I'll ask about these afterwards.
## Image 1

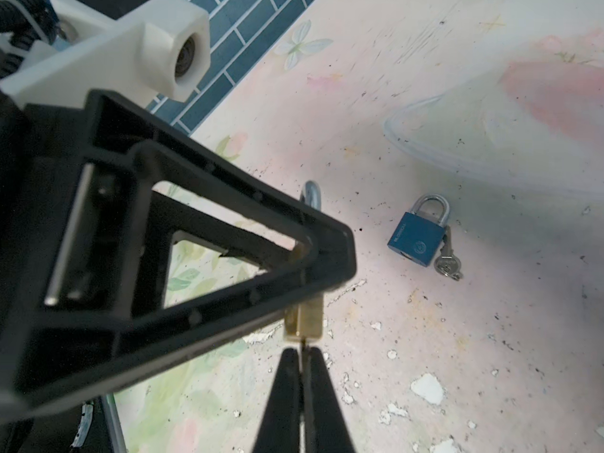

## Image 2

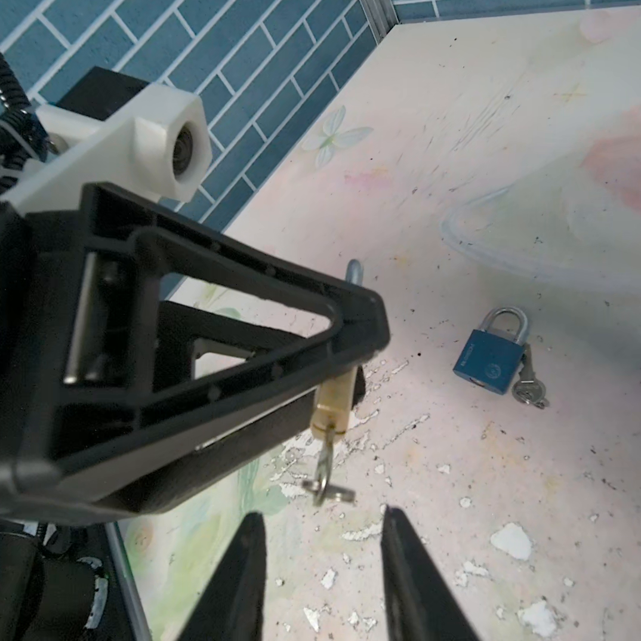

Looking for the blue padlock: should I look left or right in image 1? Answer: Right.
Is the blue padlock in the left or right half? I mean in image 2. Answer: Right.
